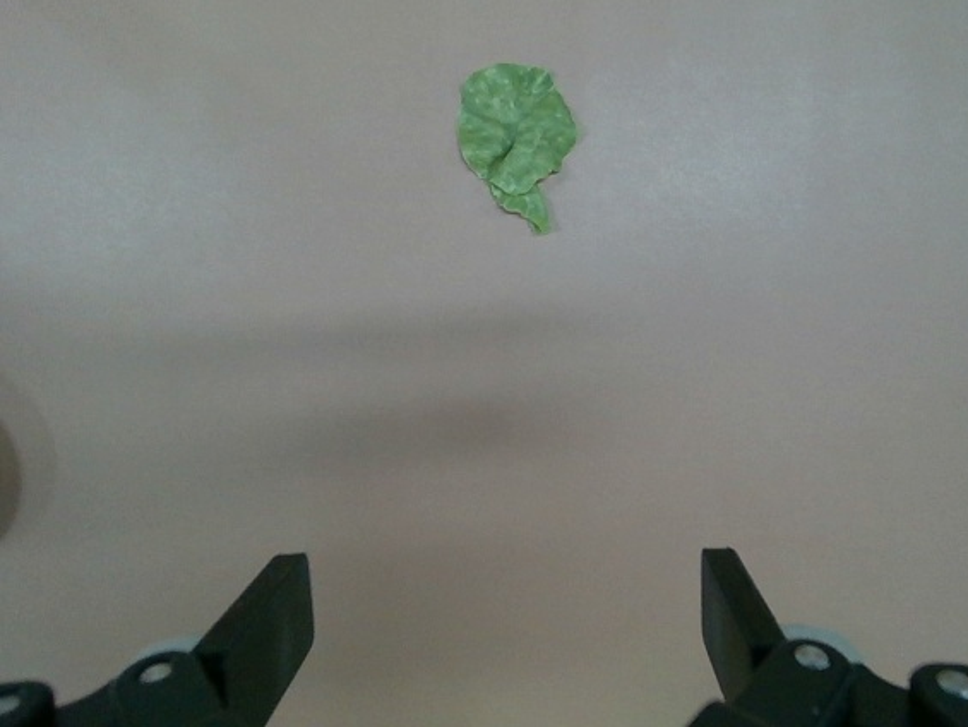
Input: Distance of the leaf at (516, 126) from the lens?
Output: 578 mm
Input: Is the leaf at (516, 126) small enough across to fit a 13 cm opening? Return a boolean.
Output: true
